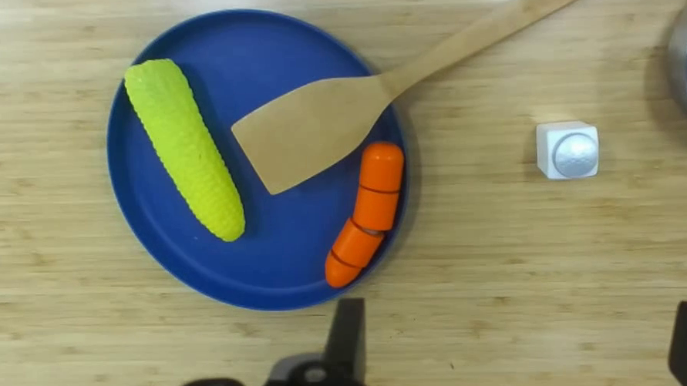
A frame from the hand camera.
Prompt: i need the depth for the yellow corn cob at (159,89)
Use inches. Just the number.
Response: 16.4

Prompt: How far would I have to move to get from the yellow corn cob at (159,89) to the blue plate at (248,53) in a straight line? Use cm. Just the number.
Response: 7.1

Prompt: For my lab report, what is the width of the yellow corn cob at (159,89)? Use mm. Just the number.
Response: 42

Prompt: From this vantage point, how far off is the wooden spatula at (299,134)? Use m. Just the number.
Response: 0.425

